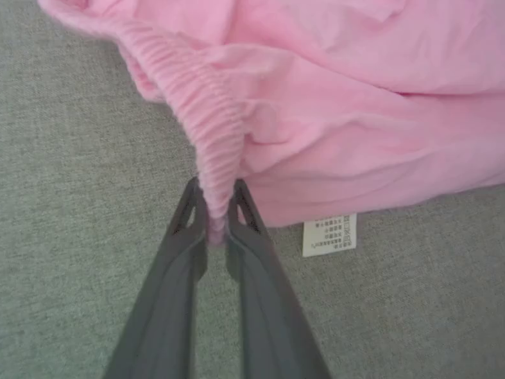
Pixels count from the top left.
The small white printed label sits 0.142 meters from the camera.
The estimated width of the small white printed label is 0.015 meters.
